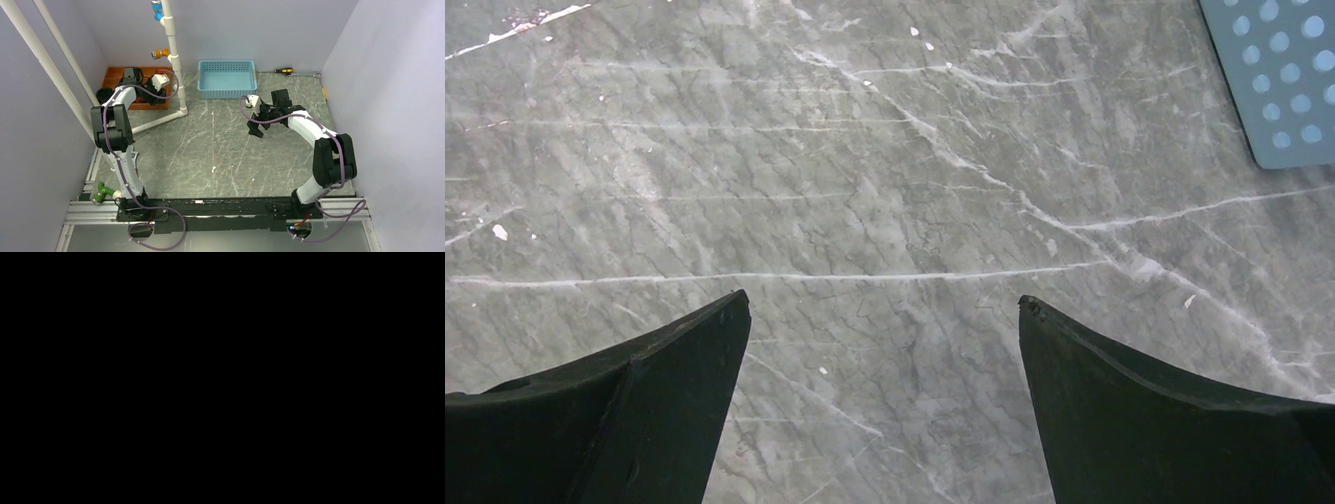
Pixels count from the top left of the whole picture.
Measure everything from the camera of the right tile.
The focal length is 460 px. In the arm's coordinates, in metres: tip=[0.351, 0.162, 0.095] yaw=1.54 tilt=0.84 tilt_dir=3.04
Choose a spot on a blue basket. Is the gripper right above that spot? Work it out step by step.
Blue basket: at (1286, 74)
Going straight down, the gripper lands at: (875, 280)
Gap right in the picture ≈ 0.188 m
Gap up in the picture ≈ 0.097 m
Picture right, in the arm's axes = (cos(yaw), sin(yaw)) = (cos(1.54), sin(1.54)) = (0.031, 1.000)
Picture up, in the arm's axes = (-sin(yaw), cos(yaw)) = (-1.000, 0.031)
Move = gap right · picture right + gap up · picture up = 0.188 · (0.031, 1.000) + 0.097 · (-1.000, 0.031) = (-0.091, 0.191) m
Goal = tip + move = (0.351, 0.162) + (-0.091, 0.191) = (0.260, 0.353) m
Length of the move = √((-0.091)² + 0.191²) = 0.212 m
Lined up (within 0.02 m)? 0.212 ≥ 0.02, so no
